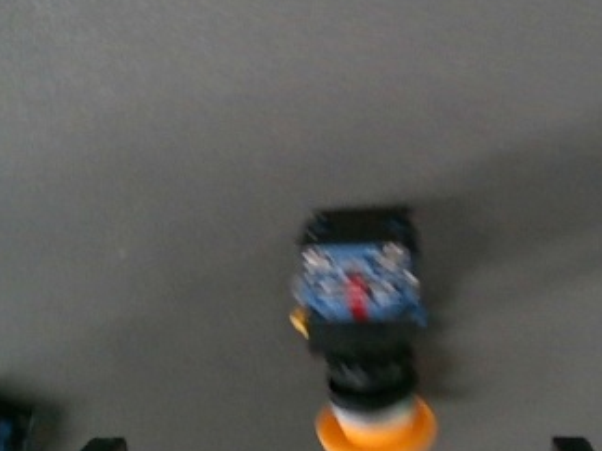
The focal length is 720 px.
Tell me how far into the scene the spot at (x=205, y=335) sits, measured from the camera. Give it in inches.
I'd say 10.4 inches.
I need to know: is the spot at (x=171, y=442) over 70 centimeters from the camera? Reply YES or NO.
NO
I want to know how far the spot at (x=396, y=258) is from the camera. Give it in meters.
Looks like 0.206 meters.
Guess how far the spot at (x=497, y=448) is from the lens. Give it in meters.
I'd estimate 0.261 meters.
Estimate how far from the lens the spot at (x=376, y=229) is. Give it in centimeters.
Its depth is about 21.6 centimeters.
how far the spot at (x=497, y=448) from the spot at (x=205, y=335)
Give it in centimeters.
My estimate is 11.5 centimeters.
